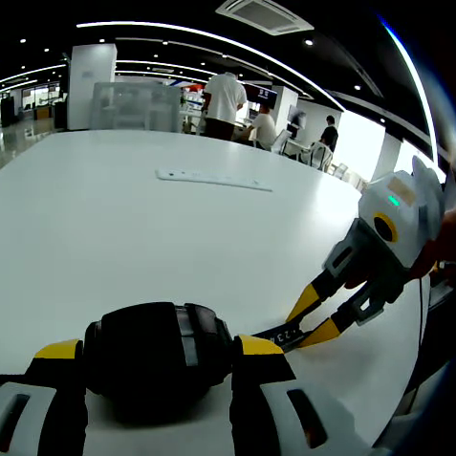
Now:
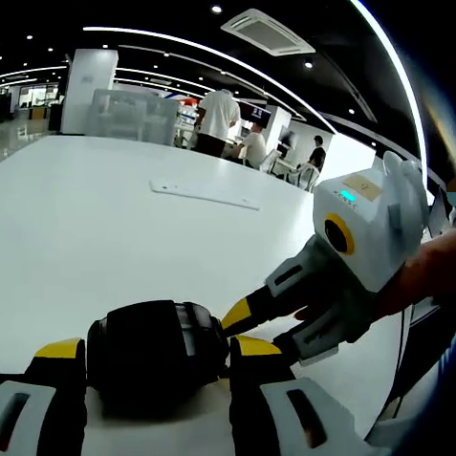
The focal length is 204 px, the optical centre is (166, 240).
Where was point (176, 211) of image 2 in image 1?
[185, 198]
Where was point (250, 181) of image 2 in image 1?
[262, 162]
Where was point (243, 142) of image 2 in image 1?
[252, 125]
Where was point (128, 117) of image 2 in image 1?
[133, 107]
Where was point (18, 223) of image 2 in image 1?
[23, 224]
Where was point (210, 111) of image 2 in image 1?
[216, 95]
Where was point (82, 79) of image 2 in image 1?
[83, 75]
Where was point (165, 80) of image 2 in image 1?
[168, 68]
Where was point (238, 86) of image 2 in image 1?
[241, 68]
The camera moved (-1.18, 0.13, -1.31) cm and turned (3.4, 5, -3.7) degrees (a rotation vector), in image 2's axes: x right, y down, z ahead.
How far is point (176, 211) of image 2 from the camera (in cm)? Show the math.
Same point in image 1: (185, 198)
Lens distortion: small
With the camera's turn undone = (185, 198) rotated by (-3.4, -5, 3.7) degrees = (169, 211)
Parallax in x = 169 - 176 = -7 px, too small to triangulate
Depth: about 35.7 cm
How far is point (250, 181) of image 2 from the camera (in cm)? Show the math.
Same point in image 1: (262, 162)
Lens distortion: too large to triangulate
Depth: about 73.0 cm
